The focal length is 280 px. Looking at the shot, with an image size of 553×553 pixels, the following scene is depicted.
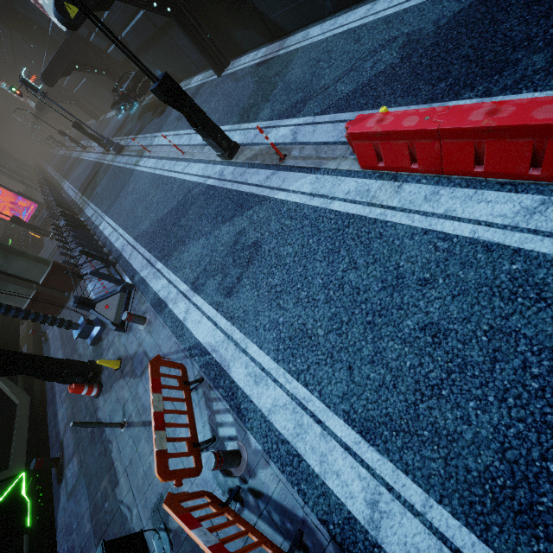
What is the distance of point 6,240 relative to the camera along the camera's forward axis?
22.0 metres

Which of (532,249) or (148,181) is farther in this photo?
(148,181)

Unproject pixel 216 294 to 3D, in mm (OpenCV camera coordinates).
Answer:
(-1324, 391, 6098)

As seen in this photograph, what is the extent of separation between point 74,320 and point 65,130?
75156mm

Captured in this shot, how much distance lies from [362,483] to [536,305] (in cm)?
267

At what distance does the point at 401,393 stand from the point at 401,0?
839cm

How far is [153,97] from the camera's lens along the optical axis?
18.8 m

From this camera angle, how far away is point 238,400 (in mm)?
4613

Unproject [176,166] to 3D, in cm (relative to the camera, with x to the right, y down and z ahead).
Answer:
(-389, -430, 1078)

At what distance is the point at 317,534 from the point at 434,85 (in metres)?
6.86

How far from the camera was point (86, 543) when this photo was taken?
5.43m

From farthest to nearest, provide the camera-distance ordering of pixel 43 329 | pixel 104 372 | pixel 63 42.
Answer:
pixel 63 42 > pixel 43 329 > pixel 104 372

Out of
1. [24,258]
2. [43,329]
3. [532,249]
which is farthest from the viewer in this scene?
[43,329]

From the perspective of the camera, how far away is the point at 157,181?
37.5 feet

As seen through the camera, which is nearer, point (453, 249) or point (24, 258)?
point (453, 249)

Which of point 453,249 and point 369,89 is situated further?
point 369,89

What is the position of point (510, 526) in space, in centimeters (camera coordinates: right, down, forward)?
(201, 215, 238)

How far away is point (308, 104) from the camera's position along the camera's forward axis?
6.92 meters

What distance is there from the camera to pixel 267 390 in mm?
4355

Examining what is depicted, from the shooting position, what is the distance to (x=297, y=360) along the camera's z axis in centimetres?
424

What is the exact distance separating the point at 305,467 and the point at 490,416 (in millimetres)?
2205

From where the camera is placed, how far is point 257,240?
19.6 ft

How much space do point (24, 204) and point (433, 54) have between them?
33732 millimetres
